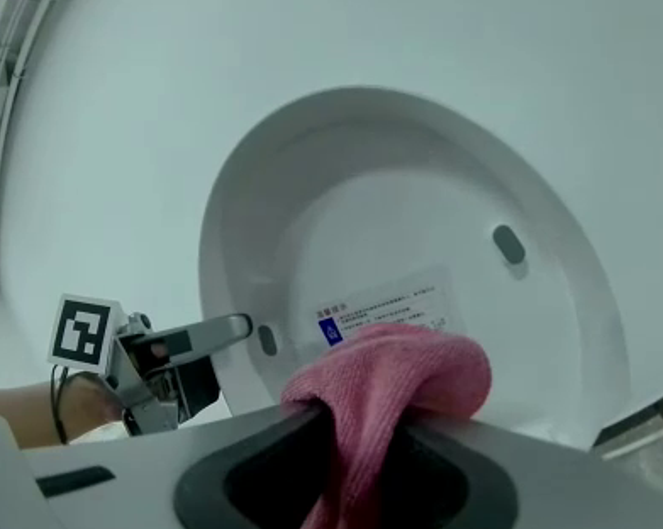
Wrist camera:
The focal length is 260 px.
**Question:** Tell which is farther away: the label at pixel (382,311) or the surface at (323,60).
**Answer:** The surface at (323,60) is the farther one.

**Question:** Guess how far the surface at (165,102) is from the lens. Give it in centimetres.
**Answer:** That's 50.1cm.

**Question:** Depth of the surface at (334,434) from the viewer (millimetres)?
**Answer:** The surface at (334,434) sits about 87mm away.

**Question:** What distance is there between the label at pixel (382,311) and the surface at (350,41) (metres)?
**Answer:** roughly 0.452m

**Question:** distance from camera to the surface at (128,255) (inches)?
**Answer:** Depth: 23.7in.

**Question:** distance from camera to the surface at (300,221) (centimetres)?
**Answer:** The camera is 36.1cm from the surface at (300,221).

